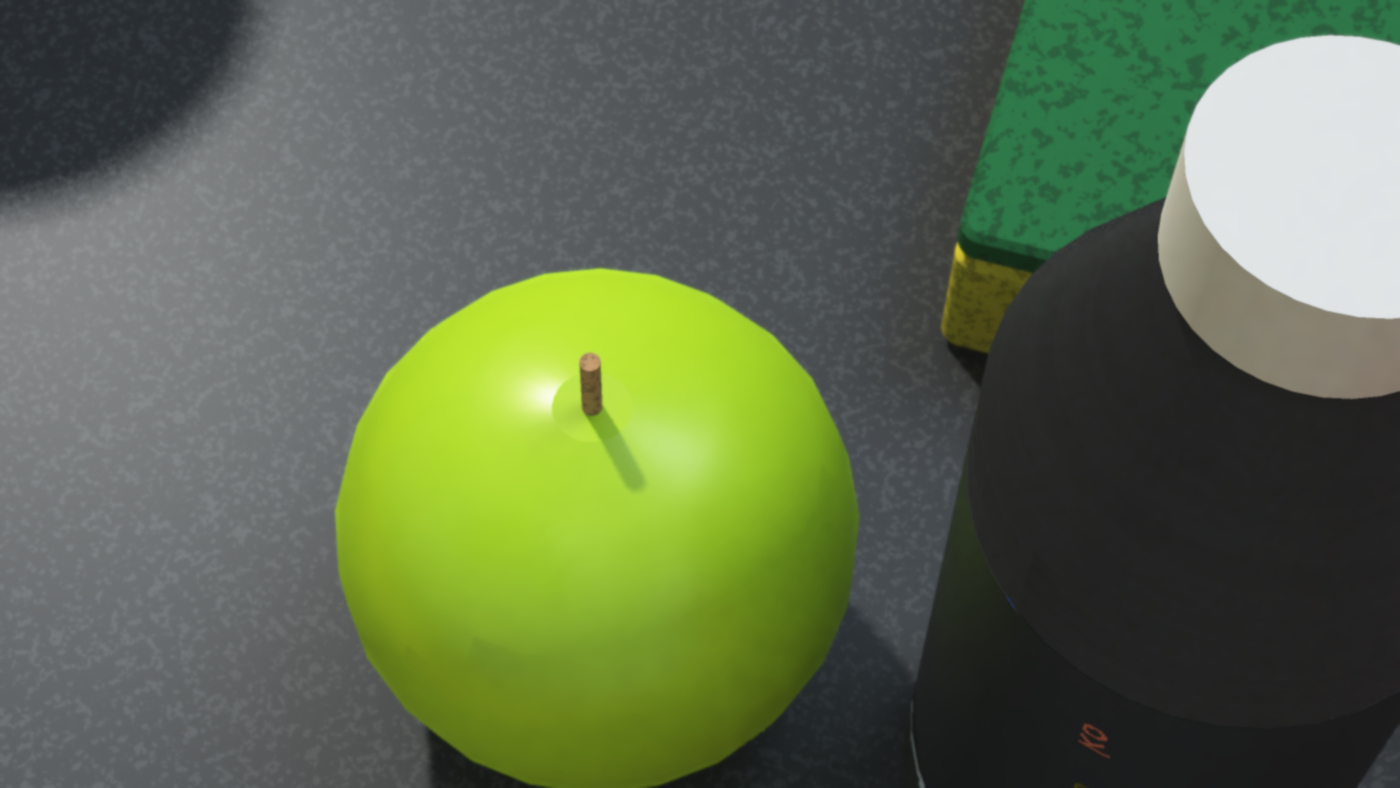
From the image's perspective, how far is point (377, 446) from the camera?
293 mm

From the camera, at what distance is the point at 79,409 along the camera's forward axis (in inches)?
13.95

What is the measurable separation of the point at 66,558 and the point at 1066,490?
6.60 inches

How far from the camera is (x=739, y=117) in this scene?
15.10 inches

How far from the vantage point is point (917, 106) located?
0.39 m

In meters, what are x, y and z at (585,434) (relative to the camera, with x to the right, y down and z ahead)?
(-0.013, 0.005, 0.282)

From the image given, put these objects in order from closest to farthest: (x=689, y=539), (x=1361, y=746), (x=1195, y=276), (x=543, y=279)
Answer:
(x=1195, y=276)
(x=1361, y=746)
(x=689, y=539)
(x=543, y=279)

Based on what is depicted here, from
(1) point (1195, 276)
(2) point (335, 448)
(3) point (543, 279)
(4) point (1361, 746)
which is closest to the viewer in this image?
(1) point (1195, 276)

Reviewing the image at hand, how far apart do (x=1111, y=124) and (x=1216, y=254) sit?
14.5 cm

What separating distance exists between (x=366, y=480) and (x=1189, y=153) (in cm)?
12.3

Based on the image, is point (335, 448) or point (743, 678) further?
point (335, 448)

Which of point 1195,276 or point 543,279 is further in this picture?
point 543,279

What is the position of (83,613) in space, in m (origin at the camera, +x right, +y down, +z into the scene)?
(-0.086, 0.031, 0.337)

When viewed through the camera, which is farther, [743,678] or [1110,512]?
[743,678]

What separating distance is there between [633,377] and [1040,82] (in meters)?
0.10

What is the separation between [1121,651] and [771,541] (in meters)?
0.06

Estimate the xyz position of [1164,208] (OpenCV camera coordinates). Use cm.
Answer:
(4.2, -1.7, 21.8)

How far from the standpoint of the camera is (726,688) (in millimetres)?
287

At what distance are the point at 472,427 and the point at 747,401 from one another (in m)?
0.03

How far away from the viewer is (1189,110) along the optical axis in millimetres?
348

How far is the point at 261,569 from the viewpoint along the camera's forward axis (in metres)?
0.34

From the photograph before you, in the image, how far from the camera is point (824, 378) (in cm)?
35.9

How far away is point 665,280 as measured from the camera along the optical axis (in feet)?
1.01
